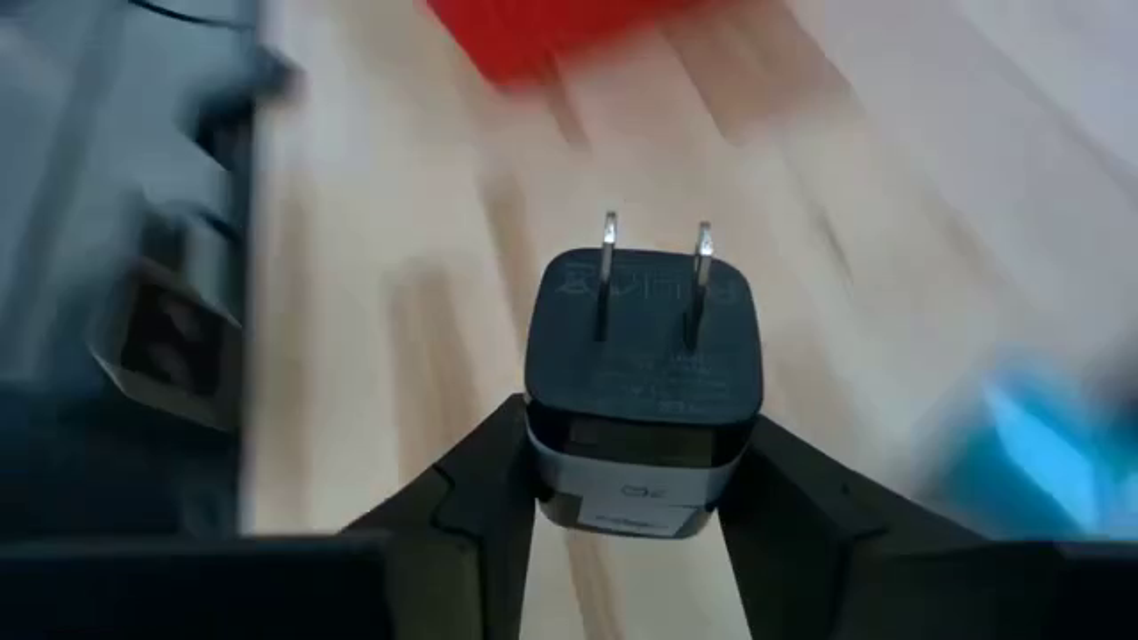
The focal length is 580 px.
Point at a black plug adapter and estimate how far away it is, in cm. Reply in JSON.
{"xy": [642, 349], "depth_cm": 7.7}
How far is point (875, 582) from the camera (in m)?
0.055
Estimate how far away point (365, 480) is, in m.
0.173
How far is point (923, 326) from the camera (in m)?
0.151
